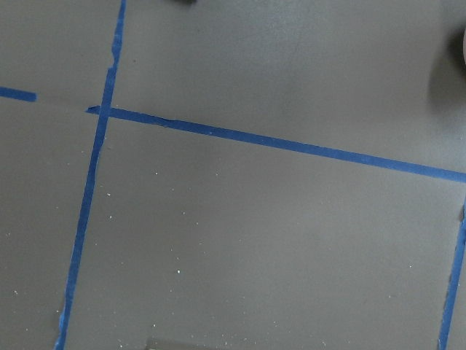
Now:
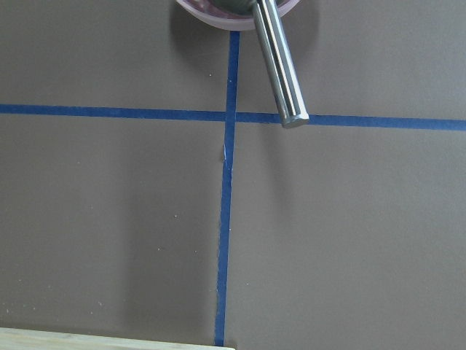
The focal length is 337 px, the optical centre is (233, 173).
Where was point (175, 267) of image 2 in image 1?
[403, 315]
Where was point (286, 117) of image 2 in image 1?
out of view
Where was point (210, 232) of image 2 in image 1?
[440, 285]
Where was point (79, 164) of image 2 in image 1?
[322, 204]
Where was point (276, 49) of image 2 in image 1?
out of view
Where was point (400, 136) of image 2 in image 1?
out of view
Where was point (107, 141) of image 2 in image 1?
[354, 186]
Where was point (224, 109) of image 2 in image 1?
out of view
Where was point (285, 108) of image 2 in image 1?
out of view
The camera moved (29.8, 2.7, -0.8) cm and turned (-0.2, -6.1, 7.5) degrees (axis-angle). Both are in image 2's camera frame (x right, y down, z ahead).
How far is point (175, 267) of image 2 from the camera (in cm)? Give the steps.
Same point in image 1: (403, 315)
Lens distortion: small
Corrected for the turn = (403, 315) rotated by (0.2, 6.1, -7.5) degrees = (469, 296)
Shift in x = 469 − 175 = 294 px
Pixels from centre = 469 − 233 = 236 px
Depth = (focal length × move right − pixels from centre × move ahead) / shift = (337 × 29.8 − 236 × (-0.8)) / 294 = (10042.6 − (-188.8)) / 294 = 10231.4 / 294 = 34.8 cm
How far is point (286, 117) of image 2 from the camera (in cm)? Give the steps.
Same point in image 1: out of view, so can't triangulate
Depth ≈ 22.7 cm
